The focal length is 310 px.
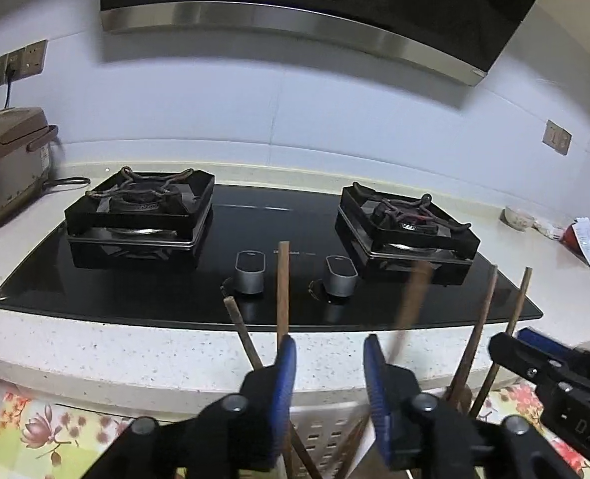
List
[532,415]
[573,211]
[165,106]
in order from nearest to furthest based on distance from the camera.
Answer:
[532,415], [165,106], [573,211]

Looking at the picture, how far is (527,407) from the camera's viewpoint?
310mm

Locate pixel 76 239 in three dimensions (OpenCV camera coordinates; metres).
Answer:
(-0.326, -0.010, 0.374)

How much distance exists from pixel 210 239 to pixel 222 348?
0.21m

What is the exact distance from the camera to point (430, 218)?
50.2cm

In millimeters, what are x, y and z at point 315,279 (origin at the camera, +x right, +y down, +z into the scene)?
(25, 50, 380)

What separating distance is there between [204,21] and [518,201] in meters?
1.10

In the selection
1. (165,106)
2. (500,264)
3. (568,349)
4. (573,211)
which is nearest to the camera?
(568,349)

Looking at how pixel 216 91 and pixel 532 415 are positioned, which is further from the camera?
pixel 216 91

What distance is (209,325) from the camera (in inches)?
11.19

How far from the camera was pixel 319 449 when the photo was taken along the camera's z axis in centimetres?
18.0

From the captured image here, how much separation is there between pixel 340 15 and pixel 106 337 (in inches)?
26.11

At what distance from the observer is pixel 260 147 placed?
73.0 cm

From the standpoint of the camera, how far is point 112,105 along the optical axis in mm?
620

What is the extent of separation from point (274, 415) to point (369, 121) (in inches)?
30.24

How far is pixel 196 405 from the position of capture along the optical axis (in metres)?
0.22

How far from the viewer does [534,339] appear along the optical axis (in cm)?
14.7

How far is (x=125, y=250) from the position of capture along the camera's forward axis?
0.38 metres

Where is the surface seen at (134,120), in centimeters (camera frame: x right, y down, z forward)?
(-40.3, -30.0, 65.0)

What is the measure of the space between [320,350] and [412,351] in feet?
0.32

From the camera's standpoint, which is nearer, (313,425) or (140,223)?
(313,425)

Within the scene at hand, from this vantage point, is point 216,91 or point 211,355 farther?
point 216,91

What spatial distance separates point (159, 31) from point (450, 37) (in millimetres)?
663
